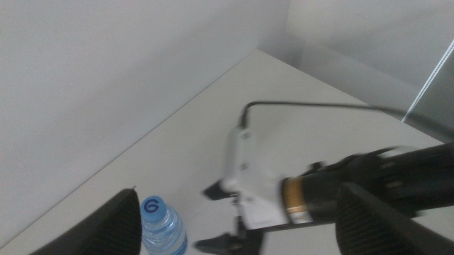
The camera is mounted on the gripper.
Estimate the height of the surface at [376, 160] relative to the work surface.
Approximately 28.7 centimetres.
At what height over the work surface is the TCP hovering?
Approximately 44.6 centimetres.
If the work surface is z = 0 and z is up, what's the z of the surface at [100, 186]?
Approximately 0.0 centimetres.
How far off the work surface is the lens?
Approximately 55.7 centimetres.
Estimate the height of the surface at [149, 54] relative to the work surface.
Approximately 18.5 centimetres.
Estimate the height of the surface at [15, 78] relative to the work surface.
Approximately 27.3 centimetres.
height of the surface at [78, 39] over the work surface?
Approximately 27.7 centimetres.
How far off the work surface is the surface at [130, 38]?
Approximately 23.6 centimetres.
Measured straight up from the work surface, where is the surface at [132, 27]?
Approximately 25.2 centimetres.
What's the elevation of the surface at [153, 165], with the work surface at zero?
Approximately 0.0 centimetres.
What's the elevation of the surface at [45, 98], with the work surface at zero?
Approximately 22.1 centimetres.
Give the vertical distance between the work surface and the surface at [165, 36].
Approximately 20.0 centimetres.
